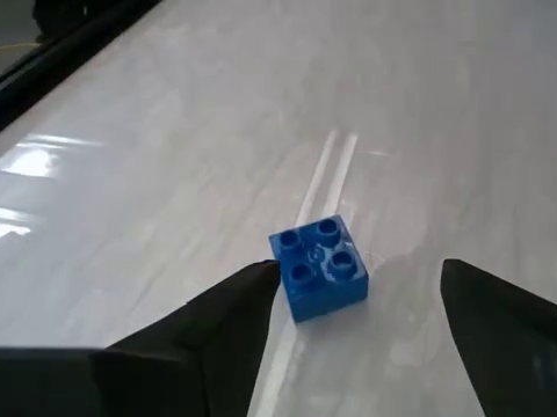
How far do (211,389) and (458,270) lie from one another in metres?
0.064

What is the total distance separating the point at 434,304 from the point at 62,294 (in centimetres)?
16.5

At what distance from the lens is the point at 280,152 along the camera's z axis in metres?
0.218

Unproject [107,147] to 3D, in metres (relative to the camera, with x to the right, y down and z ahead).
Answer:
(-0.106, -0.038, 0.243)

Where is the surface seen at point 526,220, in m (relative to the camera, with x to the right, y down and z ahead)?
(0.116, 0.006, 0.165)

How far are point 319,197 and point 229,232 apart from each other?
4.9cm

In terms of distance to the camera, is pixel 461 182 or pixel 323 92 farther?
pixel 323 92

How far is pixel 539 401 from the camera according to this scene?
0.060 meters

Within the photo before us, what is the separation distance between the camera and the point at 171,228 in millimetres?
194

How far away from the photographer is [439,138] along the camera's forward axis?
8.11 inches

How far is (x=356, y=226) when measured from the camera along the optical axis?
0.178 metres

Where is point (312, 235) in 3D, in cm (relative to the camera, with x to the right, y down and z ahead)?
(1.4, 1.1, 15.4)

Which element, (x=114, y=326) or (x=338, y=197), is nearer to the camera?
(x=114, y=326)

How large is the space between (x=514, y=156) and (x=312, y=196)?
0.111m

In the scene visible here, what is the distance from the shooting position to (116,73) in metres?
0.298

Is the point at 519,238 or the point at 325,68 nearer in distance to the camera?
the point at 519,238

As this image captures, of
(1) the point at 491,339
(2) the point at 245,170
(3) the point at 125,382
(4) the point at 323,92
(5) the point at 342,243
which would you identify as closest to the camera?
(3) the point at 125,382

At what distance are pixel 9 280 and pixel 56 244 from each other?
0.025 m

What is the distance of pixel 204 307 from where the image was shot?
0.075 m

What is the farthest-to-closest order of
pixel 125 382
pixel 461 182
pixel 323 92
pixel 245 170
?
pixel 323 92
pixel 245 170
pixel 461 182
pixel 125 382

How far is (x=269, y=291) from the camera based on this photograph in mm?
100

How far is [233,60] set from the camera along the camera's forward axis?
287 millimetres

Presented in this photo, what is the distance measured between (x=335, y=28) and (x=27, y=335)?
28.4 cm
